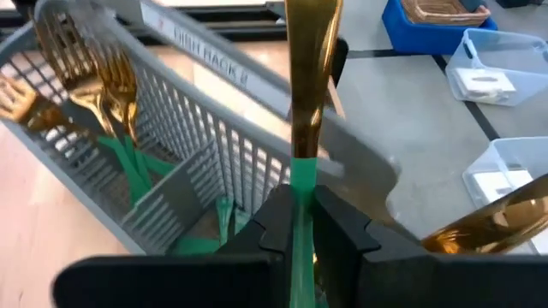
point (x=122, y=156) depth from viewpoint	8.8 inches
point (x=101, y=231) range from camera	11.3 inches
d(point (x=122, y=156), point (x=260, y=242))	7.9 inches
